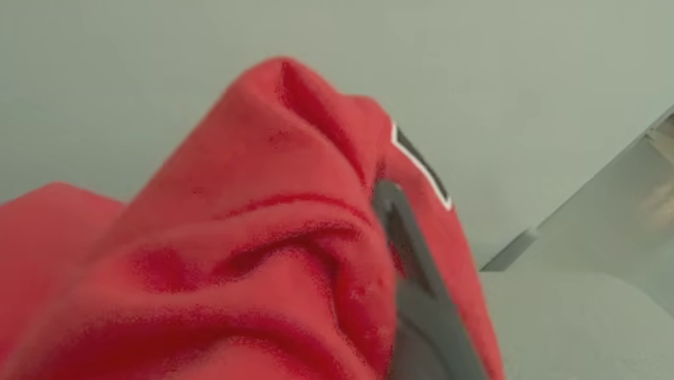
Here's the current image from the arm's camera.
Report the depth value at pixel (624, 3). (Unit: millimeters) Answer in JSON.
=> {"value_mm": 724}
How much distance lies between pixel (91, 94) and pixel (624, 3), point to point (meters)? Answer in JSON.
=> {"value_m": 0.585}
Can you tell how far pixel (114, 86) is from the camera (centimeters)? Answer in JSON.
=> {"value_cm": 54.7}
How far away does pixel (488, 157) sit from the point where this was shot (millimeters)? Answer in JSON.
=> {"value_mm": 872}
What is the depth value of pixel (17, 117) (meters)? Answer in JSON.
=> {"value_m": 0.532}
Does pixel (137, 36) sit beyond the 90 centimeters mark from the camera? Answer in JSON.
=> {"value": false}
